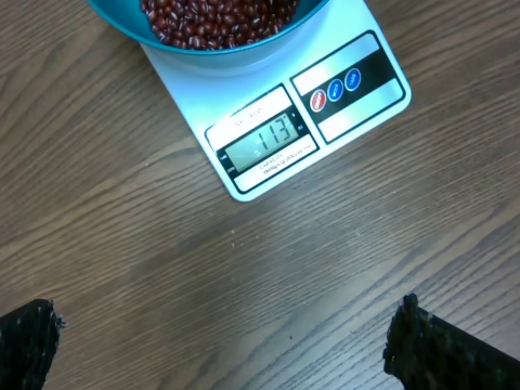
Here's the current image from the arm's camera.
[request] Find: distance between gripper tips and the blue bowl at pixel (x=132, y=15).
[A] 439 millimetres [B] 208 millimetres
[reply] [B] 208 millimetres
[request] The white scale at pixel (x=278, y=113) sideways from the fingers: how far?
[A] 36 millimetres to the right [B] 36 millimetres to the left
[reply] [A] 36 millimetres to the right
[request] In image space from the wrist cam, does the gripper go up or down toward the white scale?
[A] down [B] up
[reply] [B] up
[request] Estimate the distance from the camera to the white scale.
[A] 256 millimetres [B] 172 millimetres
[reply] [A] 256 millimetres
